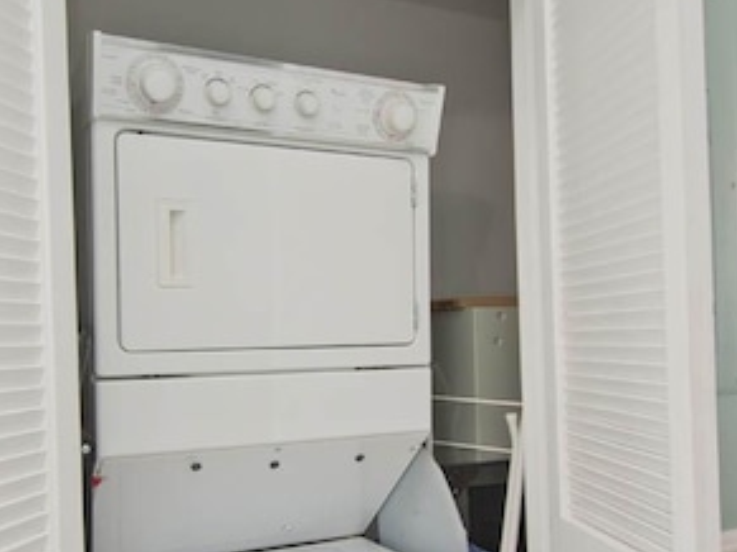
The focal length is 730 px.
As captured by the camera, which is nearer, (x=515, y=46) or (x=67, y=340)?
(x=67, y=340)

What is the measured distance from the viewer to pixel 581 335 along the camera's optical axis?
142 cm

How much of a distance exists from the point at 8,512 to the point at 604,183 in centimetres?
110

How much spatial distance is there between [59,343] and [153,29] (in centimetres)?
105

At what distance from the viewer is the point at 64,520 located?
106cm

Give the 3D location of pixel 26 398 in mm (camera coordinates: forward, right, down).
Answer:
(1023, -486, 177)

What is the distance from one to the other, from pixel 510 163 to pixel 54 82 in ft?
5.07

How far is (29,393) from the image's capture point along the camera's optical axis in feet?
3.38

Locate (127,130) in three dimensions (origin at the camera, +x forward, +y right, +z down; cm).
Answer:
(139, -44, -26)

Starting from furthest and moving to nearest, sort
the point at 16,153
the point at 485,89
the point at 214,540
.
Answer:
the point at 485,89 → the point at 214,540 → the point at 16,153

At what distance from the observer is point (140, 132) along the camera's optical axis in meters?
1.40

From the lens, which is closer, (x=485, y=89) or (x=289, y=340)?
(x=289, y=340)

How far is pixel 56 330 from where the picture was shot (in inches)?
42.6

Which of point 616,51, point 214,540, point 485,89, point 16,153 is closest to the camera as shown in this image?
point 16,153

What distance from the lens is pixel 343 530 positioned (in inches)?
68.7

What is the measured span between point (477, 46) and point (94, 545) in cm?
178

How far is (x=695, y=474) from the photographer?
3.41ft

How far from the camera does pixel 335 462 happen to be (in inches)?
62.7

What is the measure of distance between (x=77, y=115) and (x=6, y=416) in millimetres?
790

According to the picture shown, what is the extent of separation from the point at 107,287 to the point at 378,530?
3.10ft

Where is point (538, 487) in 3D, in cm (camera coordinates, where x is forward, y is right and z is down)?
(156, 37, 47)

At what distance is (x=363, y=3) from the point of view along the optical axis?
7.16 feet

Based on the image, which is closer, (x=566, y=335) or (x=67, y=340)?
(x=67, y=340)
